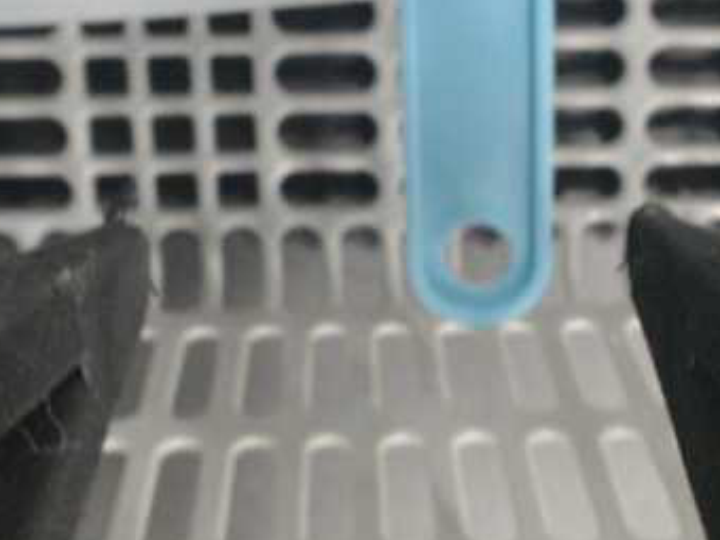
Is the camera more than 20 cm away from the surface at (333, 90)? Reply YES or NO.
YES
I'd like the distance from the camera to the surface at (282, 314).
32.5 cm
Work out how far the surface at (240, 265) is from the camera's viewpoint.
33.0 cm
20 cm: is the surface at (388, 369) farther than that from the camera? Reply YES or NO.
YES
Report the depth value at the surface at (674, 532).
26.2 cm
